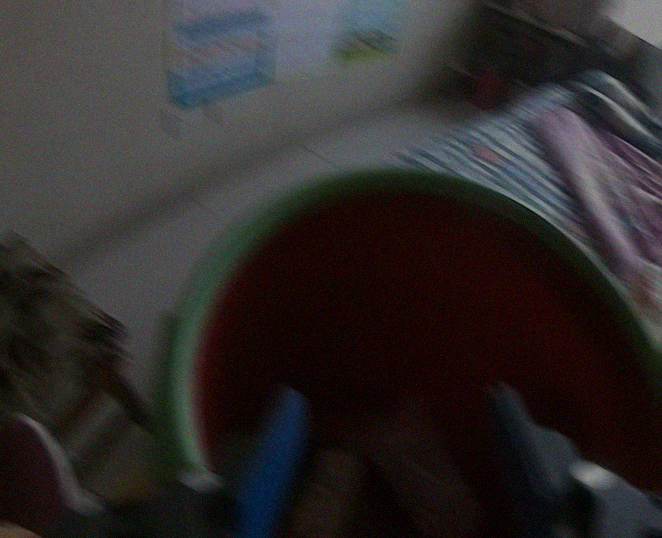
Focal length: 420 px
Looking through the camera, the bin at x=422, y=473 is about 12 inches away.
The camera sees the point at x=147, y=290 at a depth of 50 inches.
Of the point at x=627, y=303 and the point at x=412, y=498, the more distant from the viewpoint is the point at x=412, y=498.
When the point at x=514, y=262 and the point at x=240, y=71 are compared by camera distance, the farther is the point at x=240, y=71.
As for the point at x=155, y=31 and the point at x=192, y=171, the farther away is the point at x=192, y=171.
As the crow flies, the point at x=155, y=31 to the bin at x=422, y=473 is 51 inches.
